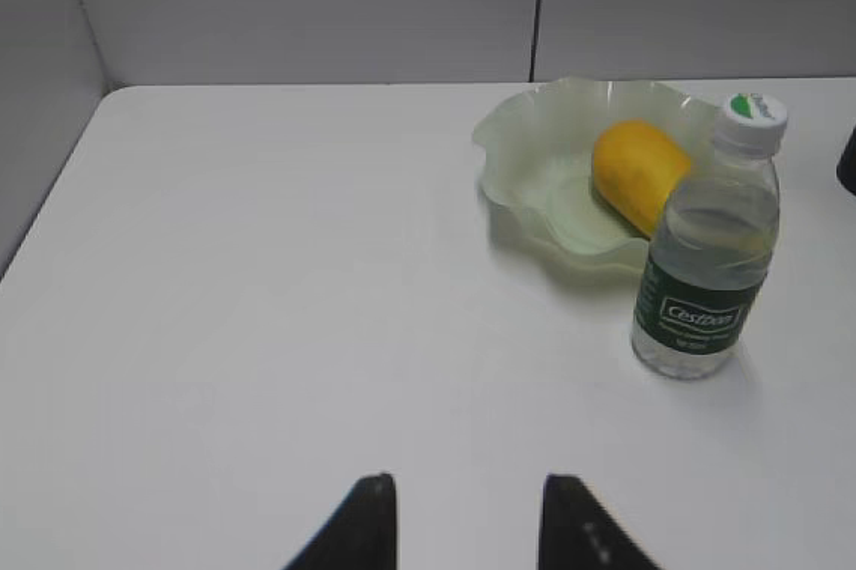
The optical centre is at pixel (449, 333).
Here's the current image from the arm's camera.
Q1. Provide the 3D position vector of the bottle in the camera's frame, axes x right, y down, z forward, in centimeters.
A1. [13.5, -4.8, 37.9]

